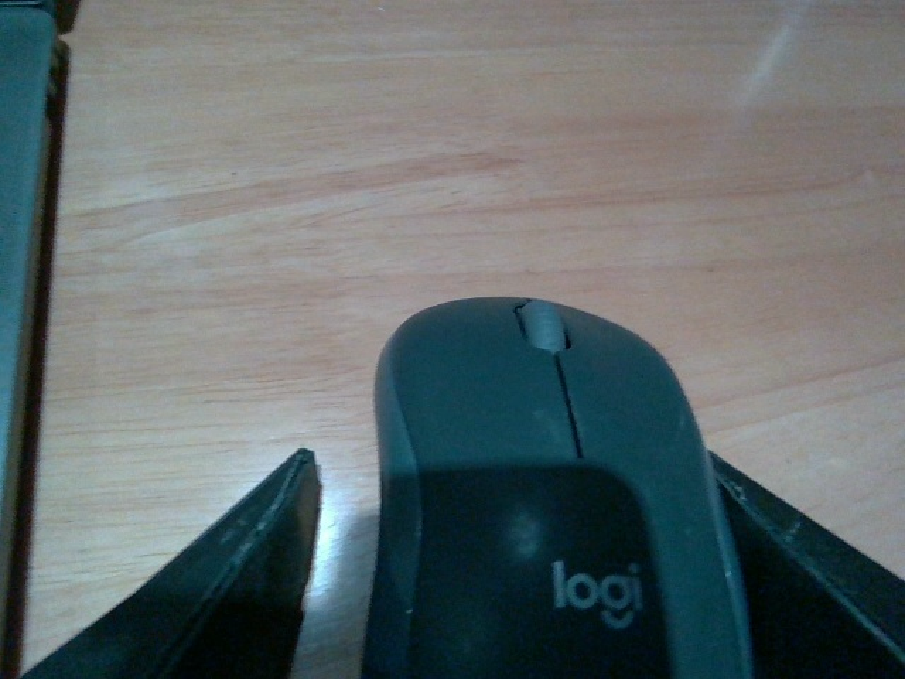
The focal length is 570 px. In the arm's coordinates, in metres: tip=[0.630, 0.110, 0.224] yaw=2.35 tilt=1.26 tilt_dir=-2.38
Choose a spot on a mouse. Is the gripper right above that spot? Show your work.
Mouse: at (536, 410)
Going straight down, the gripper lands at: (497, 472)
Offset right in the picture ≈ 0.004 m
Offset up in the picture ≈ 0.000 m
Picture right, in the arm's axes = (cos(yaw), sin(yaw)) = (cos(2.35), sin(2.35)) = (-0.703, 0.711)
Picture up, in the arm's axes = (-sin(yaw), cos(yaw)) = (-0.711, -0.703)
Move = offset right × picture right + offset up × picture up = 0.004 × (-0.703, 0.711) + 0.000 × (-0.711, -0.703) = (-0.003, 0.003) m
Goal = tip + move = (0.630, 0.110) + (-0.003, 0.003) = (0.627, 0.113) m
Distance to move = √((-0.003)² + 0.003²) = 0.004 m
Lined up (within 0.02 m)? 0.004 < 0.02, so yes
